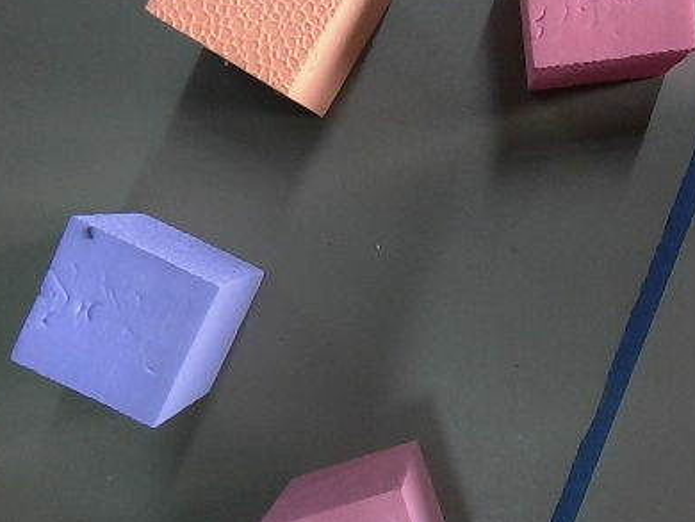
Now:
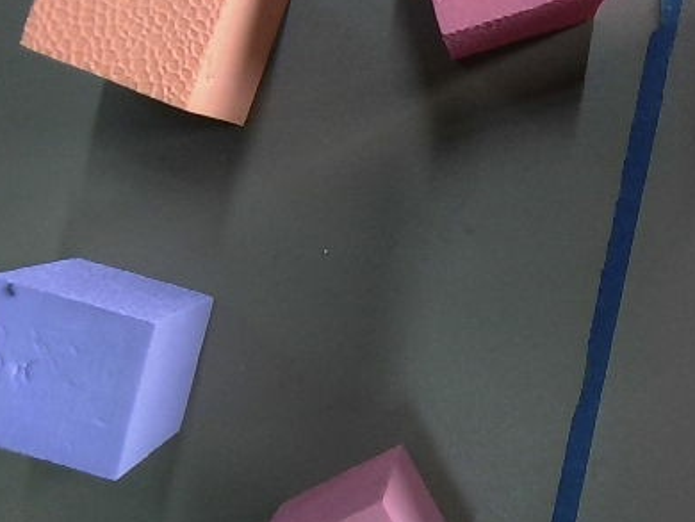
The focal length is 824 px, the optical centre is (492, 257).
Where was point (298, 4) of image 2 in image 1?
[394, 14]
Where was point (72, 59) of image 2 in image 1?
[190, 31]
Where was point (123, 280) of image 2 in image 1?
[186, 242]
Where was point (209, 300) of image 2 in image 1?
[260, 273]
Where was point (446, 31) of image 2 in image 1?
[538, 65]
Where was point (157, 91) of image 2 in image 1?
[264, 74]
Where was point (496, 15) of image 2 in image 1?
[586, 58]
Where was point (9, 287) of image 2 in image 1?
[89, 230]
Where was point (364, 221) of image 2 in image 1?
[419, 225]
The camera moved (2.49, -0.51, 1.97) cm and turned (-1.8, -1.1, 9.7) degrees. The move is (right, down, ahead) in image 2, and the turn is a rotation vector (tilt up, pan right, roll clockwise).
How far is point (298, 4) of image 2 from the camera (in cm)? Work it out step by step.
In image 1: (394, 14)
Lens distortion: small
Without the rotation = (394, 14) rotated by (1.8, 1.1, -9.7) degrees = (367, 5)
Parallax in x = 367 − 298 = 69 px
Pixels from centre = 367 − 492 = -125 px
Depth = (focal length × move right − pixels from centre × move ahead) / parallax = (824 × 2.49 − (-125) × 1.97) / 69 = (2051.76 − (-246.25)) / 69 = 2298.01 / 69 = 33.3 cm
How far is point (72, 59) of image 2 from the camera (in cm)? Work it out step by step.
In image 1: (190, 31)
Lens distortion: small
Without the rotation = (190, 31) rotated by (1.8, 1.1, -9.7) degrees = (170, 58)
Parallax in x = 170 − 72 = 98 px
Pixels from centre = 170 − 492 = -322 px
Depth = (focal length × move right − pixels from centre × move ahead) / parallax = (824 × 2.49 − (-322) × 1.97) / 98 = (2051.76 − (-634.34)) / 98 = 2686.1 / 98 = 27.4 cm
